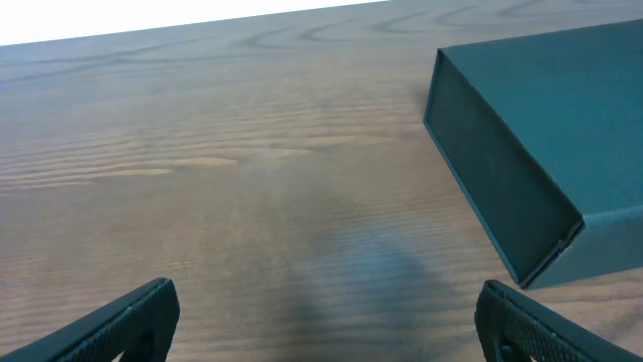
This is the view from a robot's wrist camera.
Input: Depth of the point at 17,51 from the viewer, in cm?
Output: about 50.6 centimeters
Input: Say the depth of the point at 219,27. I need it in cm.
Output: about 52.1 centimeters
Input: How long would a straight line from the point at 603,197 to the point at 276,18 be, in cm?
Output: about 51.0 centimeters
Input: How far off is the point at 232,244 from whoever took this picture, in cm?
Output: about 25.3 centimeters
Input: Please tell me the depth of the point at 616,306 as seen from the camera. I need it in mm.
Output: about 207 millimeters
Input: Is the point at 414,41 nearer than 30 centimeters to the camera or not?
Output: no
